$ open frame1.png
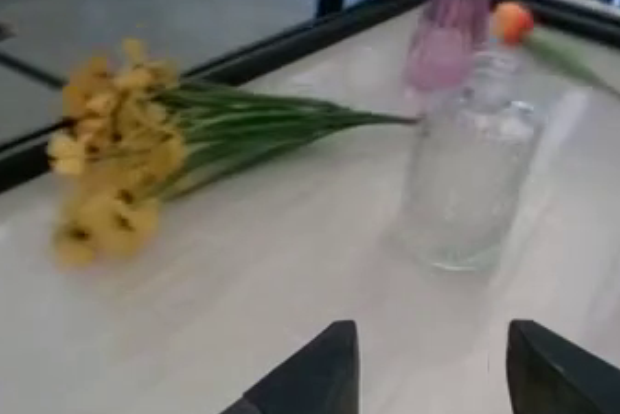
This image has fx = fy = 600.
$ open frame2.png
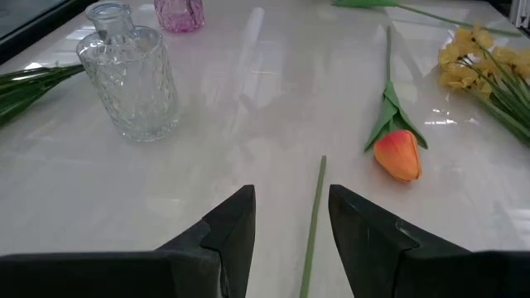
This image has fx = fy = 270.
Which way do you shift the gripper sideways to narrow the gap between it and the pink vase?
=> left
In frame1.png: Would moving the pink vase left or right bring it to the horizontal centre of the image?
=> left
